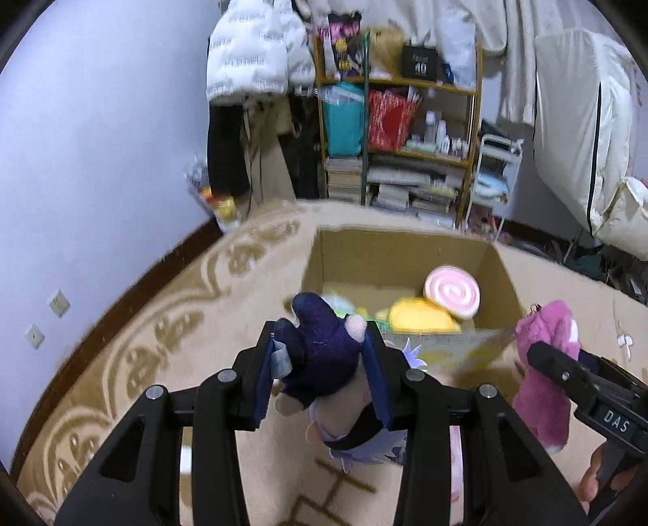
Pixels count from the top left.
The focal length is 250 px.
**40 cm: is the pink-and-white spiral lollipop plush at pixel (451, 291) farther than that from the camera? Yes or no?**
No.

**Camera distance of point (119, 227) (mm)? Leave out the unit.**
827

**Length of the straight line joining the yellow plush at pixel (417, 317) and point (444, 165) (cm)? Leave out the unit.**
97.8

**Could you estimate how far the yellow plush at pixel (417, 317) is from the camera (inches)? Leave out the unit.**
11.3

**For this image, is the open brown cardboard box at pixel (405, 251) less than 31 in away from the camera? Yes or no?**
Yes.

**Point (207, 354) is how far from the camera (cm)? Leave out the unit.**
30.8

